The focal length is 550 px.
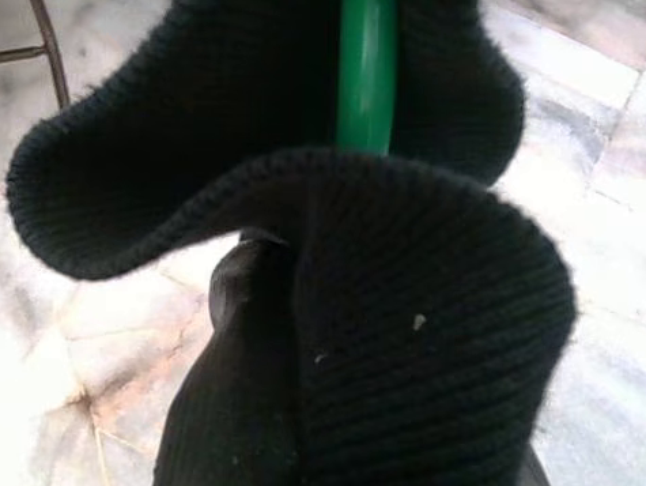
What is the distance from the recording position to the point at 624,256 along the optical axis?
858 millimetres

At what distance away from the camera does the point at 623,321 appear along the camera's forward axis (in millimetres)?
808

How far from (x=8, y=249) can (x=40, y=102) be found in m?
0.33

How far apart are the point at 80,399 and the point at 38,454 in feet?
0.29

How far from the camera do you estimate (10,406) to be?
0.76 metres

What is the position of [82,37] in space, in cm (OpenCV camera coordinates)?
(-50.0, -42.8, 110.4)

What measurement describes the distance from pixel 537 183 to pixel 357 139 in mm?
925

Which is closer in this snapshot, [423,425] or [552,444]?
[423,425]

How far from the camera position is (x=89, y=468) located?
688mm

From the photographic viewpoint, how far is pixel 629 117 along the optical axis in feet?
3.23

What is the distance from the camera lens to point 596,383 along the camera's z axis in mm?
765

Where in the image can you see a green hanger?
(365, 51)

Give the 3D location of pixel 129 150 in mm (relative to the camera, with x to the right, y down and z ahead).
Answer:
(-23, -11, 65)

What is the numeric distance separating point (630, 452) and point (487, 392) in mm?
784

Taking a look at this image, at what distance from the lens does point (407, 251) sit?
0.07 m

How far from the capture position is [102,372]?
761mm

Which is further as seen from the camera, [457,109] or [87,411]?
[87,411]

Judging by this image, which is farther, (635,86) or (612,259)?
(635,86)
